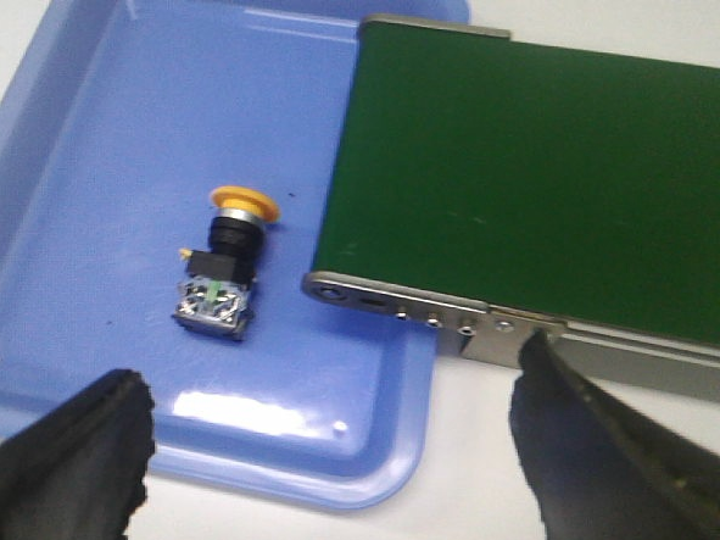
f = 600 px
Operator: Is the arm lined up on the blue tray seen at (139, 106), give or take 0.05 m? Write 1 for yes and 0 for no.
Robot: 0
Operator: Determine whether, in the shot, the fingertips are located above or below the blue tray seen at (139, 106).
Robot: below
